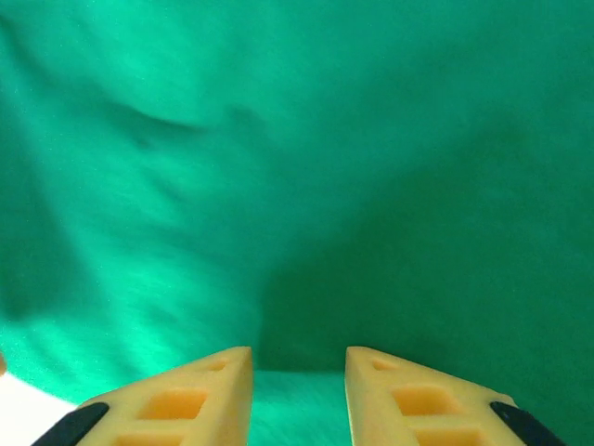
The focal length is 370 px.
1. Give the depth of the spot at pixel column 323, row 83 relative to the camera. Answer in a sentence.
Relative to the camera, the spot at pixel column 323, row 83 sits at a depth of 90 mm.
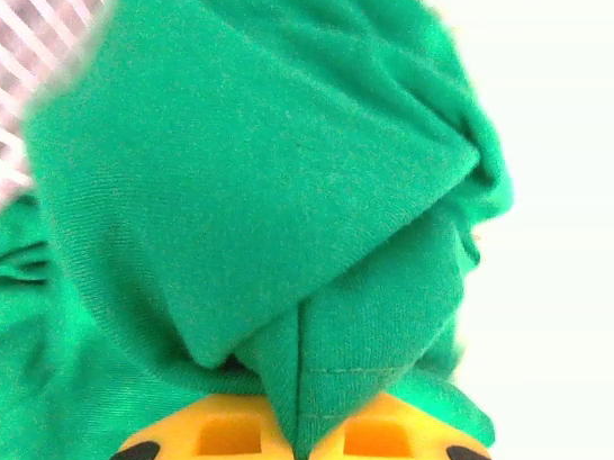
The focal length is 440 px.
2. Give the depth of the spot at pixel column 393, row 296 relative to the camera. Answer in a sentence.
Relative to the camera, the spot at pixel column 393, row 296 sits at a depth of 87 mm.
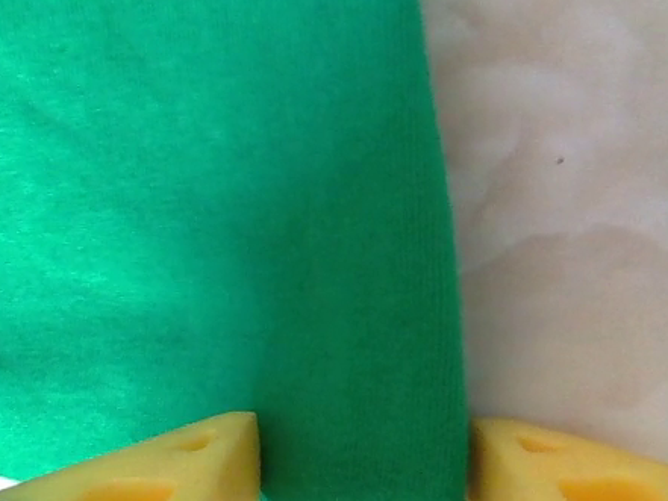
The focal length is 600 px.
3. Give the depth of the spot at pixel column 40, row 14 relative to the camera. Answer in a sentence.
Relative to the camera, the spot at pixel column 40, row 14 sits at a depth of 90 mm.
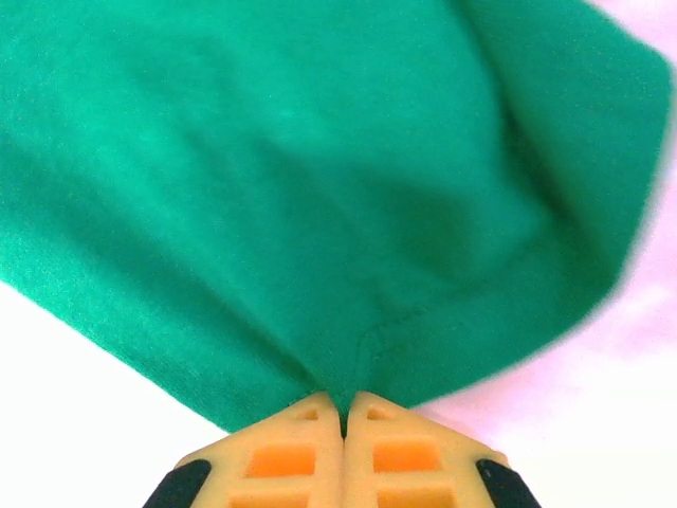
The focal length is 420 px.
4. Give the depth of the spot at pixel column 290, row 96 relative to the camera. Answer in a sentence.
Relative to the camera, the spot at pixel column 290, row 96 sits at a depth of 107 mm.
